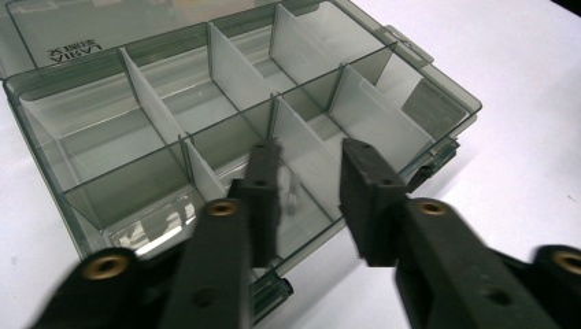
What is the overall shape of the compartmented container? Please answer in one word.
Rectangular
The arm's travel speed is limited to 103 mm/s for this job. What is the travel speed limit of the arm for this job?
103 mm/s
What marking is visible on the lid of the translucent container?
Dark printed lettering is visible on the lid, appearing upside down.
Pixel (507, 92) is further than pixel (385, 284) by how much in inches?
~4.0 inches
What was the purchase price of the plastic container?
The purchase price of the container cannot be determined from the photo.
